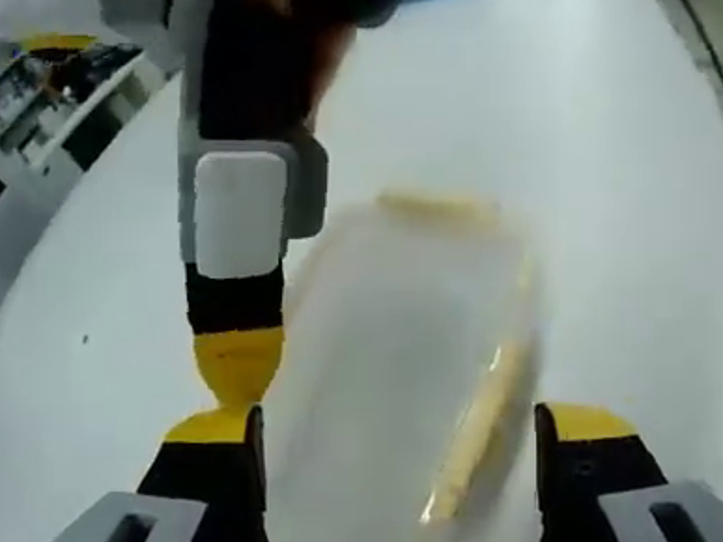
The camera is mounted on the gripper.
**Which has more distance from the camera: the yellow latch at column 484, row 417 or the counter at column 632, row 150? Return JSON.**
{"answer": "counter"}

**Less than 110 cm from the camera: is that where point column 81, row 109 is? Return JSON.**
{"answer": false}

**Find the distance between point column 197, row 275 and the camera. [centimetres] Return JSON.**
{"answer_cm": 9.6}

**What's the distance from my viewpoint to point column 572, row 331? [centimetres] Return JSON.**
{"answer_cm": 18.3}

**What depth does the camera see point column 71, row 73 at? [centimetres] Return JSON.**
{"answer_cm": 229.8}

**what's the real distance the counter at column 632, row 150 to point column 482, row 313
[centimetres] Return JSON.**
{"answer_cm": 16.2}

